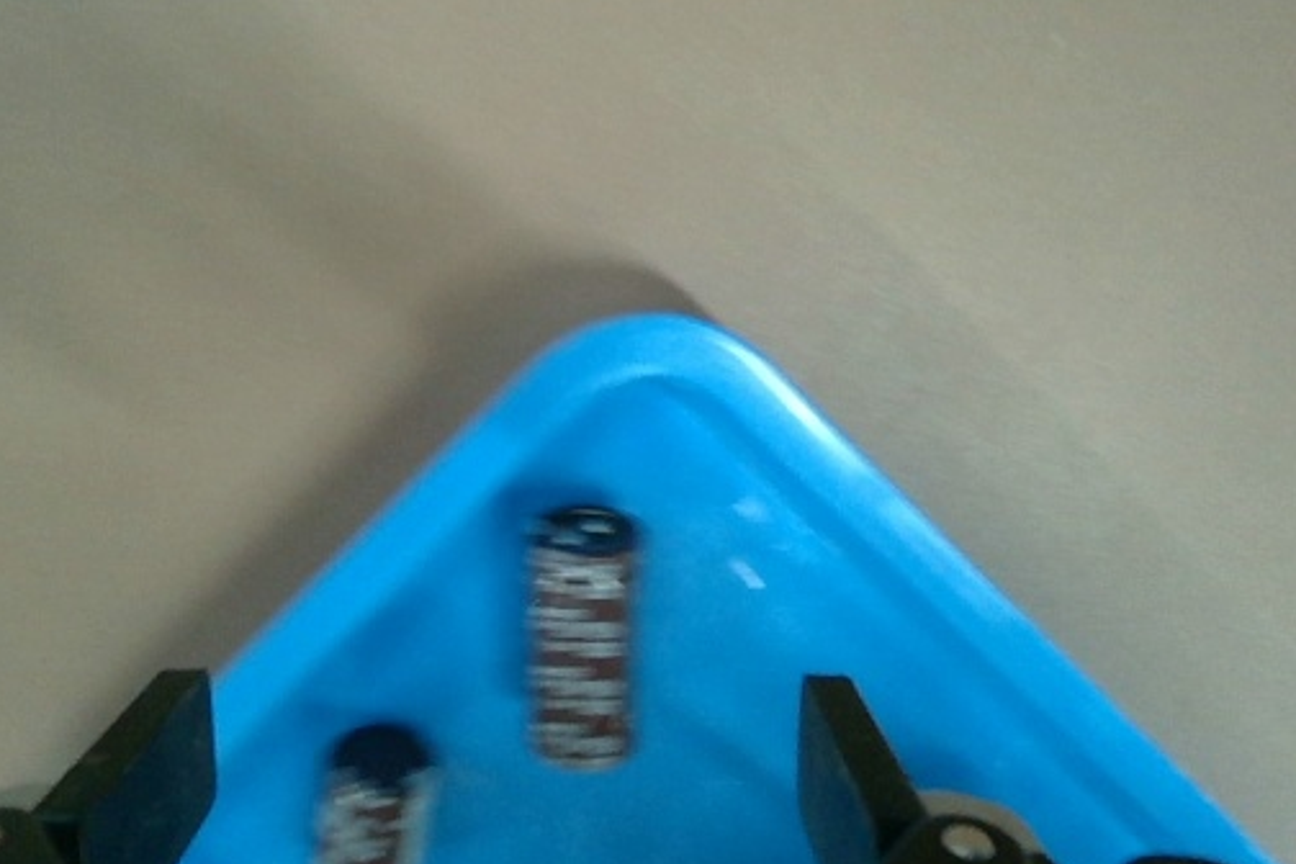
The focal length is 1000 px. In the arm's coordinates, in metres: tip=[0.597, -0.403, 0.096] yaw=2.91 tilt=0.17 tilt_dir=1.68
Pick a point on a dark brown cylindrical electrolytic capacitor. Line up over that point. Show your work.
Dark brown cylindrical electrolytic capacitor: pixel (579, 546)
Going straight down, the gripper lands at: (506, 501)
Offset right in the image: about 0.017 m
Offset up in the image: about -0.002 m
Image right, in the arm's axes = (cos(yaw), sin(yaw)) = (cos(2.91), sin(2.91)) = (-0.973, 0.230)
Image up, in the arm's axes = (-sin(yaw), cos(yaw)) = (-0.230, -0.973)
Move = offset right * image right + offset up * image up = 0.017 * (-0.973, 0.230) + (-0.002) * (-0.230, -0.973) = (-0.016, 0.006) m
Goal = tip + move = (0.597, -0.403) + (-0.016, 0.006) = (0.581, -0.397) m
Length of the move = sqrt((-0.016)^2 + 0.006^2) = 0.017 m
Lined up already (within 0.02 m)? 0.017 < 0.02, so yes
